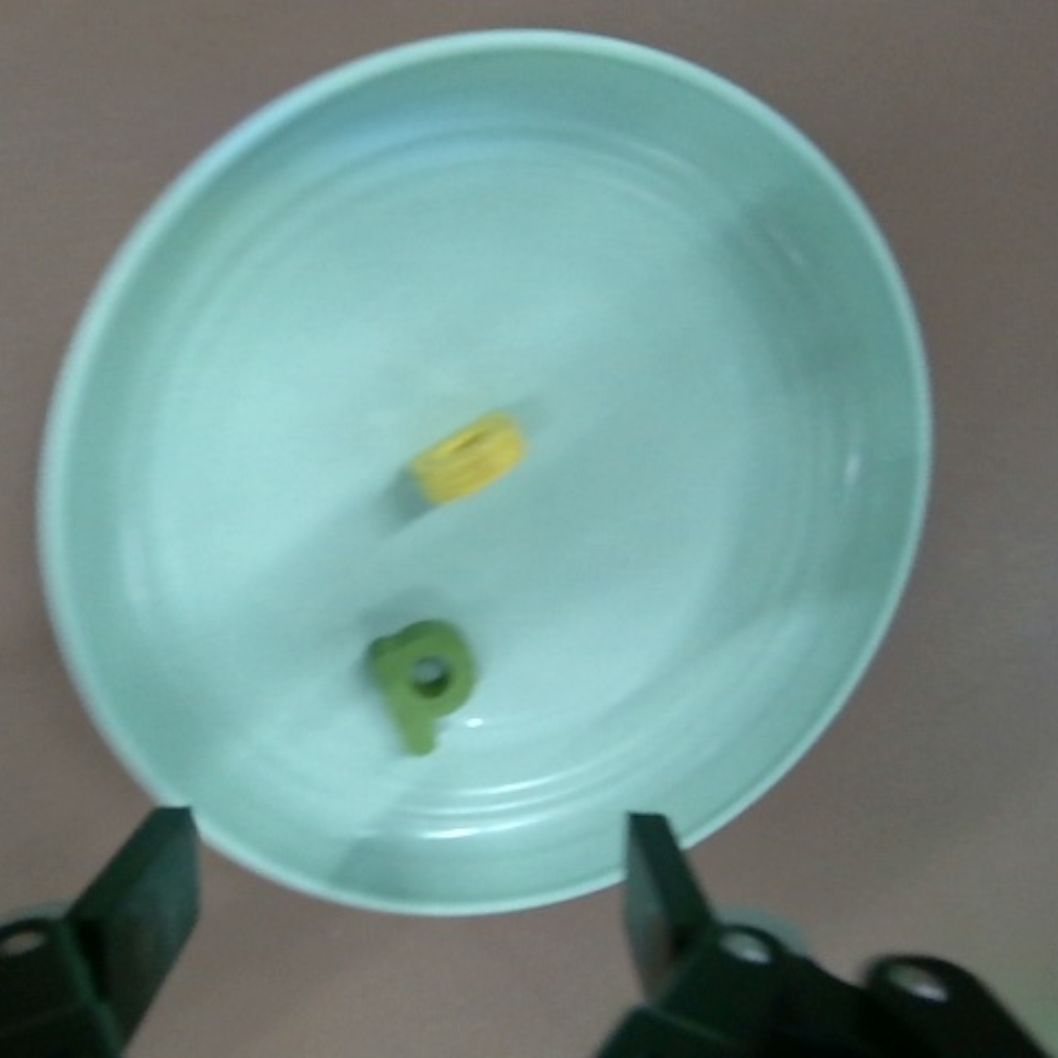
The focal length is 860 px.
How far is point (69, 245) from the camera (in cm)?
17.1
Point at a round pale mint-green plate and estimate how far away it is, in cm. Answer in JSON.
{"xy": [563, 232], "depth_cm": 18.4}
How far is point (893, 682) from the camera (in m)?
0.257
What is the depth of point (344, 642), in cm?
20.5
